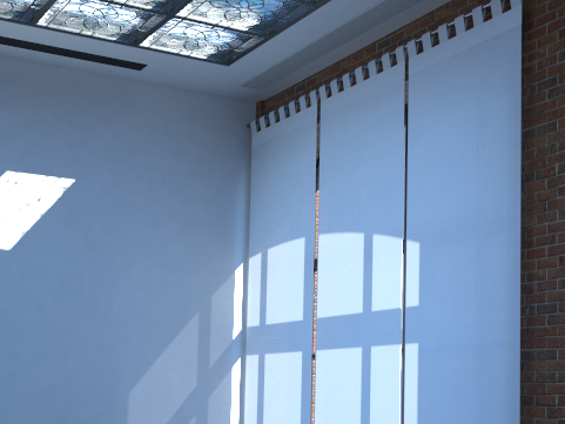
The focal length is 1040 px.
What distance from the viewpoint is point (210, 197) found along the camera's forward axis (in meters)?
9.37

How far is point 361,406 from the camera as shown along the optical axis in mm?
7357

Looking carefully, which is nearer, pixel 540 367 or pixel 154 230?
pixel 540 367

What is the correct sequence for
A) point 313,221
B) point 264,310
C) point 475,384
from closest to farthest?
1. point 475,384
2. point 313,221
3. point 264,310

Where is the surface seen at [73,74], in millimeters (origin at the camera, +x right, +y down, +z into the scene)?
(-1707, -1119, 8990)

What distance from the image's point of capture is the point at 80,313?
8.70m

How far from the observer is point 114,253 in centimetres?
890

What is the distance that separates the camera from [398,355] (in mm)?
6994

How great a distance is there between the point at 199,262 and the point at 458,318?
3347mm

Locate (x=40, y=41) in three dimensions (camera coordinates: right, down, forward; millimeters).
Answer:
(-1828, -1285, 8371)

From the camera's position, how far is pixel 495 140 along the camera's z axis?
6.31 m

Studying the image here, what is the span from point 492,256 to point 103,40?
369cm

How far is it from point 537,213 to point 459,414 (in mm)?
1345

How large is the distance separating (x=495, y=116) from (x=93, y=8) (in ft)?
9.98

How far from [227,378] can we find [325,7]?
11.5ft

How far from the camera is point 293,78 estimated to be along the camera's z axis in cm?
895

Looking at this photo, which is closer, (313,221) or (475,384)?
(475,384)

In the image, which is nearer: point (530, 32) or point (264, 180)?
point (530, 32)

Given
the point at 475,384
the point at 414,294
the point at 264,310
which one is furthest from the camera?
the point at 264,310

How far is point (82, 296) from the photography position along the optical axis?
873 cm

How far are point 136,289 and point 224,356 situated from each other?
976 millimetres

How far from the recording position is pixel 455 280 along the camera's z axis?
21.4 ft

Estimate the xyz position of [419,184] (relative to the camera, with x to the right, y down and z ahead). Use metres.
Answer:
(0.92, -0.18, 7.00)
